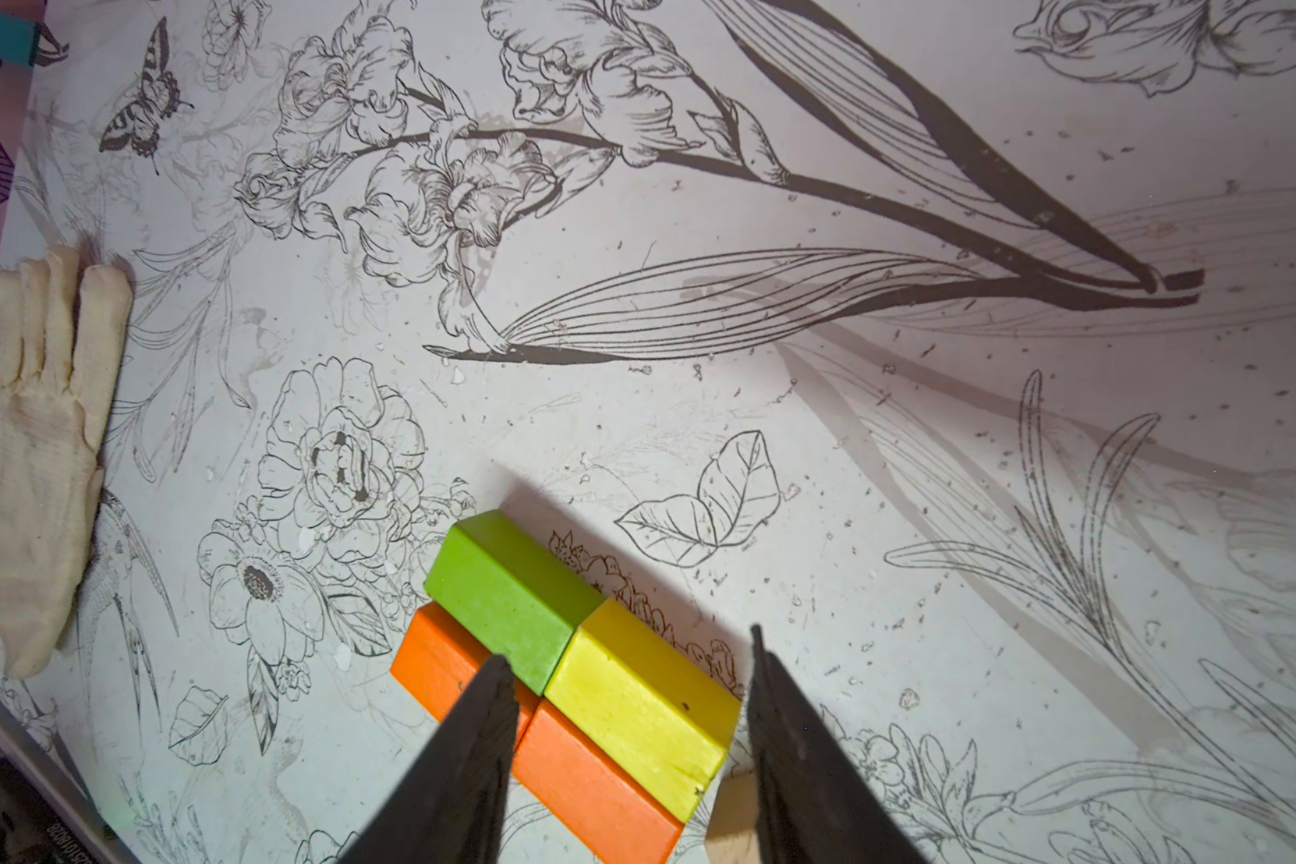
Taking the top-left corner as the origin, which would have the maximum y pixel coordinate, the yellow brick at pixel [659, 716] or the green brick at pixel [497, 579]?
the yellow brick
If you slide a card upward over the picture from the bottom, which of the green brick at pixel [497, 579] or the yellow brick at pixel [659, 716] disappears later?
the green brick
